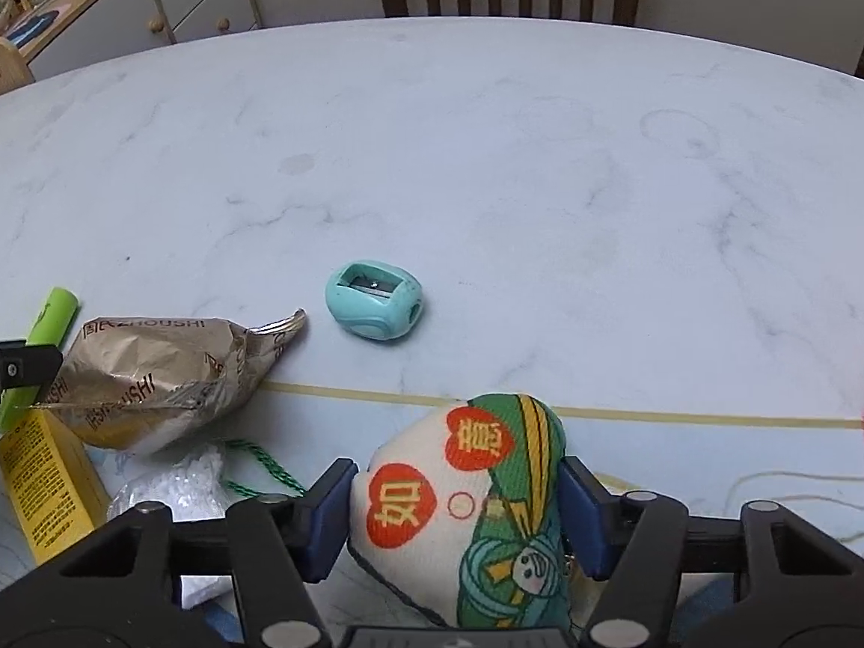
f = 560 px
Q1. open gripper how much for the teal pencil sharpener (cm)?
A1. around 3.8 cm

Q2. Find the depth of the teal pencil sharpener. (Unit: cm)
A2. around 20.7 cm

